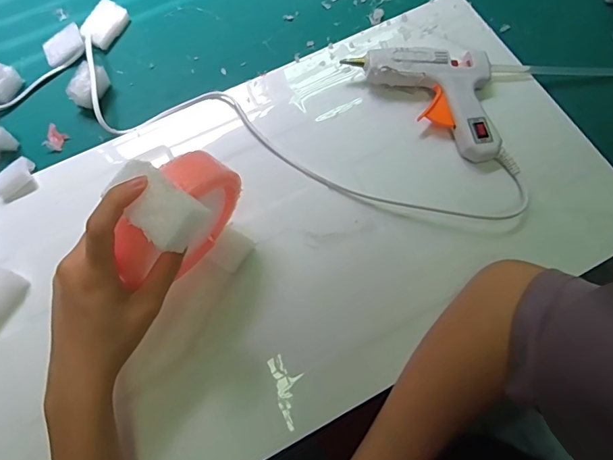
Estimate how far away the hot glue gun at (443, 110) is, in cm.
41.7
